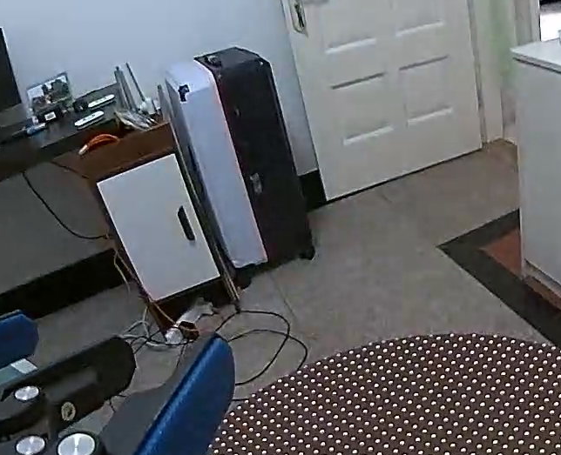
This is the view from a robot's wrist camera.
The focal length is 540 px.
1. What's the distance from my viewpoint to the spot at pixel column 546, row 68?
about 1.14 m
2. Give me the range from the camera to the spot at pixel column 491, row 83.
about 2.32 m
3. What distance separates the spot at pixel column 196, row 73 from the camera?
about 1.79 m
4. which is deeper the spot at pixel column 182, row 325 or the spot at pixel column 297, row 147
the spot at pixel column 297, row 147
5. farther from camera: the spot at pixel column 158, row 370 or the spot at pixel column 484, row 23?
the spot at pixel column 484, row 23
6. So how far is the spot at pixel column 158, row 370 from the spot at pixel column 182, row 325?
about 0.19 m
